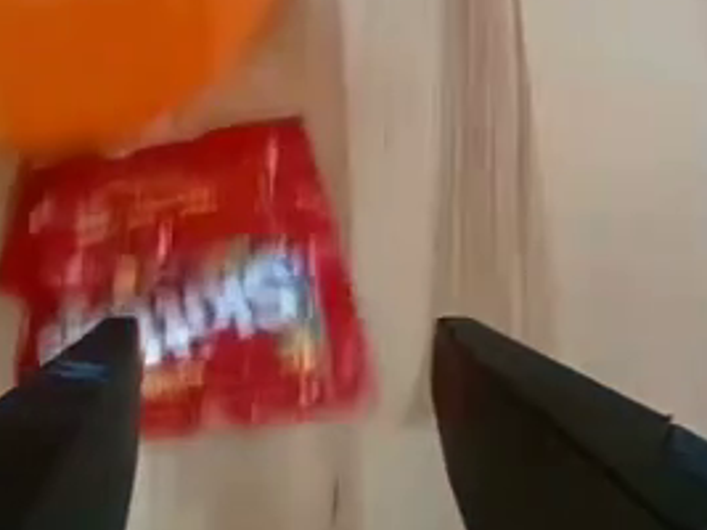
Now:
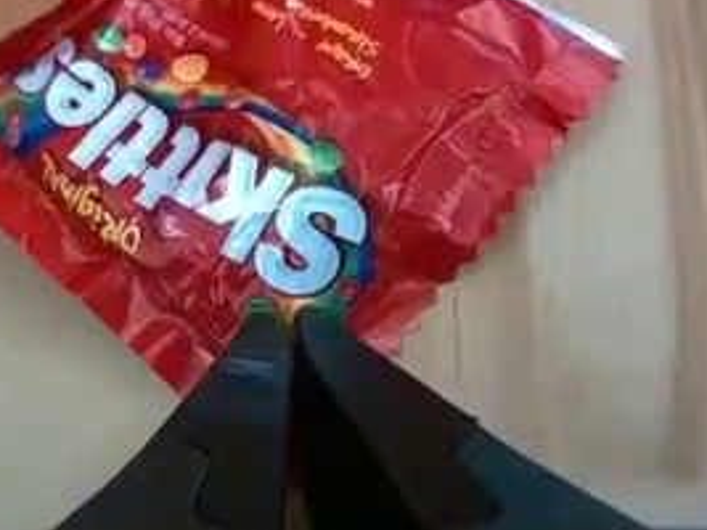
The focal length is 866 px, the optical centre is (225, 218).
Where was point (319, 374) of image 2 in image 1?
on the gripper
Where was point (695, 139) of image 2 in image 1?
[457, 275]
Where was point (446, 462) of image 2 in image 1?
on the gripper
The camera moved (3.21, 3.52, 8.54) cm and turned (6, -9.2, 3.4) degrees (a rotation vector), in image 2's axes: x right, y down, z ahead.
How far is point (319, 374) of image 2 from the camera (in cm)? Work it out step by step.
Match in image 1: it moves with the camera, so can't triangulate
Depth by eye: about 8.7 cm
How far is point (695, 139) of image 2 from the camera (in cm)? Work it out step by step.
Match in image 1: (457, 275)
Lens distortion: small
With the camera's turn undone = (457, 275) rotated by (-6, 9.2, -3.4) degrees = (624, 354)
Parallax in y = 354 - 139 = 215 px
Pixels from centre = 354 - 218 = 136 px
Depth = (focal length * move down - pixels from centre * move ahead) / parallax = (866 * 3.52 - 136 * 8.54) / 215 = (3048.32 - 1161.44) / 215 = 1886.88 / 215 = 8.8 cm
